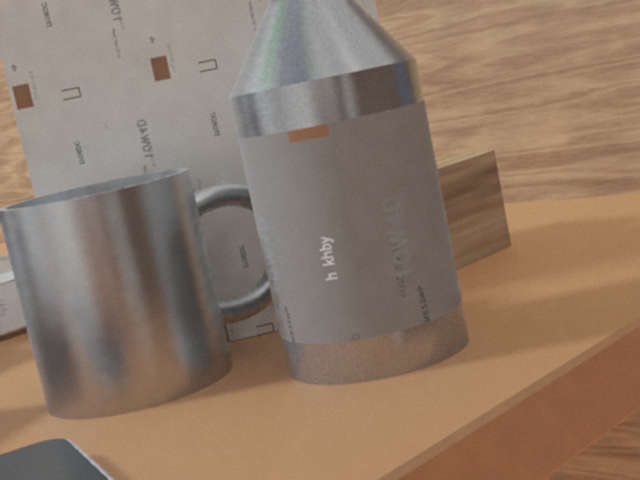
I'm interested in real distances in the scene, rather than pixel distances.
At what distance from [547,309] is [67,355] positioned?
0.179 meters

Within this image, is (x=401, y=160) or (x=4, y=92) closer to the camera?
(x=401, y=160)

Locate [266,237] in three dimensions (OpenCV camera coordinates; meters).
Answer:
(-0.019, -0.001, 0.376)

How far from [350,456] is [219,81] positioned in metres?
0.204

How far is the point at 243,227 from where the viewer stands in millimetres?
460

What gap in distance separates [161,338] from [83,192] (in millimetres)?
88

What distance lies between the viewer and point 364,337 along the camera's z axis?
1.190 ft

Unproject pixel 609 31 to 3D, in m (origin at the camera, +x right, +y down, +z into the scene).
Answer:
(0.219, -0.158, 0.818)

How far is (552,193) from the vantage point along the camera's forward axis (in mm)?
888

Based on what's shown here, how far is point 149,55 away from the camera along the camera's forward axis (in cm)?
44.7

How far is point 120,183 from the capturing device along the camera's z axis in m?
0.446

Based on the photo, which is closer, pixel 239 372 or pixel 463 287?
pixel 239 372

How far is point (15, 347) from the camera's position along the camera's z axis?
55.6cm

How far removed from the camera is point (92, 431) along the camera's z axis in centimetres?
37.5

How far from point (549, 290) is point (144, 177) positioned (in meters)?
0.172

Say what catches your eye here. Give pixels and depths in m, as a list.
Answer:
- mug (124, 291): 0.383 m

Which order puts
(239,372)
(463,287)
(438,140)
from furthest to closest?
(438,140) → (463,287) → (239,372)

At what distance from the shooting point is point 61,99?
0.445 meters
